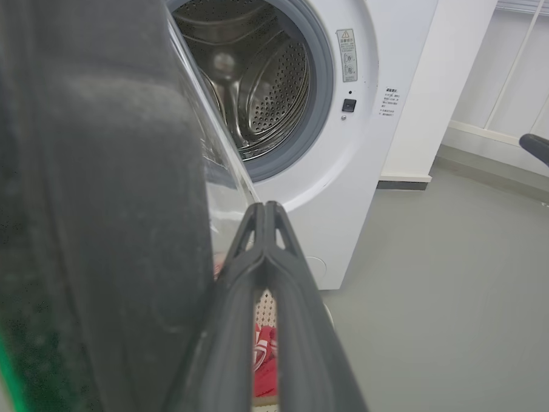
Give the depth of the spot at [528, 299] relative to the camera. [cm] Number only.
85.2

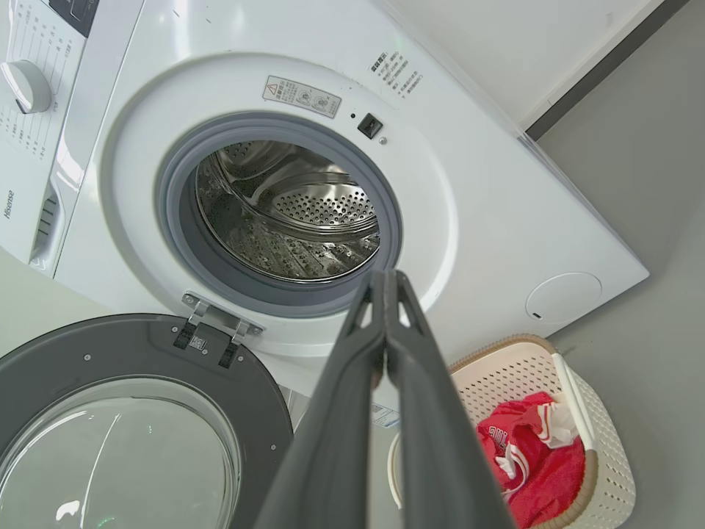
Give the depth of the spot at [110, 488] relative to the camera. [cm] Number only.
49.1

